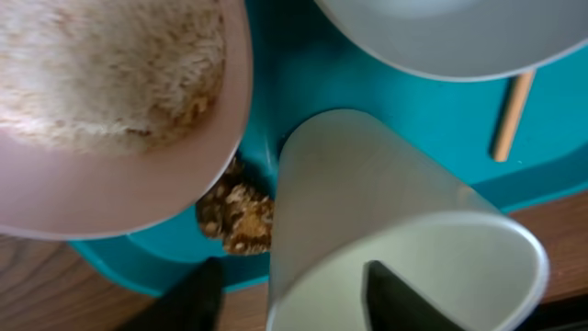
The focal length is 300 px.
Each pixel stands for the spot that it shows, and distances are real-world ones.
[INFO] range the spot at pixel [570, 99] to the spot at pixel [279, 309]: 172 millimetres.
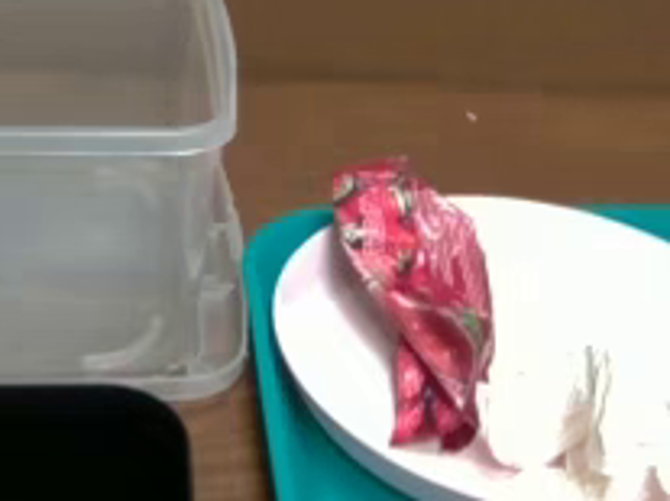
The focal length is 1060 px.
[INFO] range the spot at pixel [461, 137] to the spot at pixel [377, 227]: 178 millimetres.
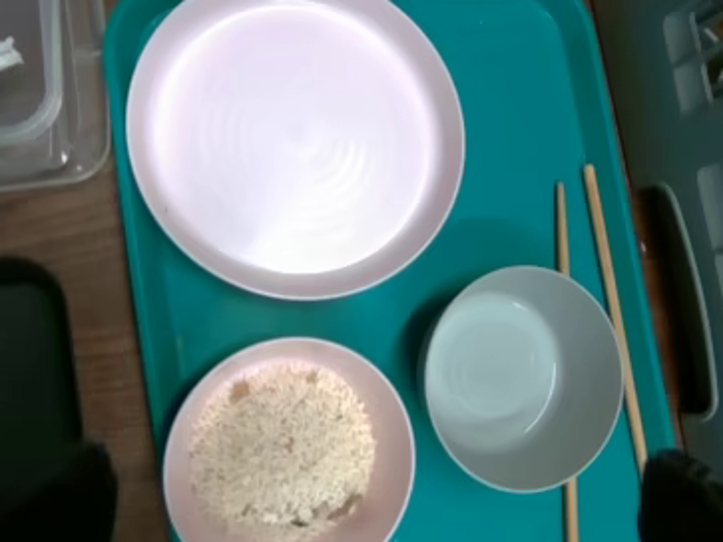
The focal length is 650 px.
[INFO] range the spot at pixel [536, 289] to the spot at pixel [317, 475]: 159 millimetres.
